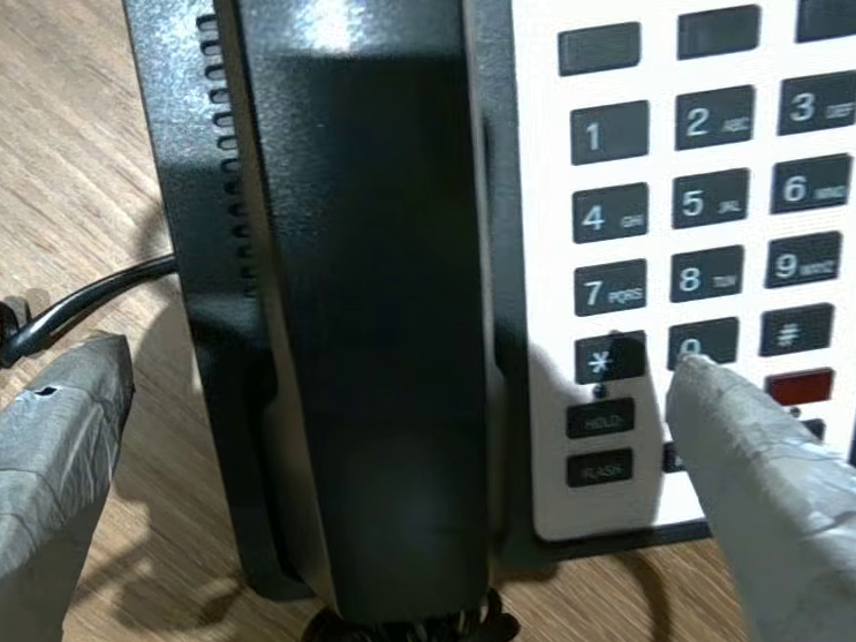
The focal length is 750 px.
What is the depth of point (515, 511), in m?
0.183
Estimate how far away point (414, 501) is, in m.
0.147
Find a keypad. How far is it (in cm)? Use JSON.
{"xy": [711, 196], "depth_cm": 16.1}
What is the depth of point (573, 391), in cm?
17.4
